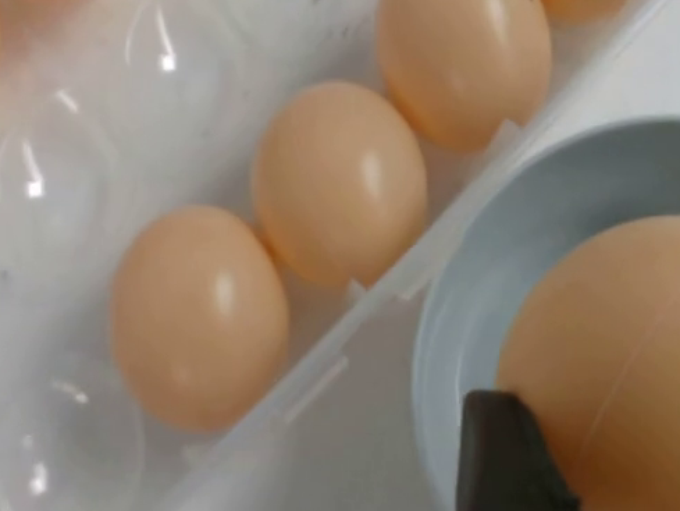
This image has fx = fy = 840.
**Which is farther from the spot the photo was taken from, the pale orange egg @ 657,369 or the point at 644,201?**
My answer is the point at 644,201.

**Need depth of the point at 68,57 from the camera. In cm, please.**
About 24.7 centimeters from the camera.

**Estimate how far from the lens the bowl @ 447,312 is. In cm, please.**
Roughly 22.0 centimeters from the viewpoint.

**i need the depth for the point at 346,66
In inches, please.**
It's roughly 9.6 inches from the lens.

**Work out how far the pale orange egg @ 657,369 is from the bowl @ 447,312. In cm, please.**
Roughly 11.2 centimeters.

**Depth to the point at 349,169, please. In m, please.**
Roughly 0.205 meters.

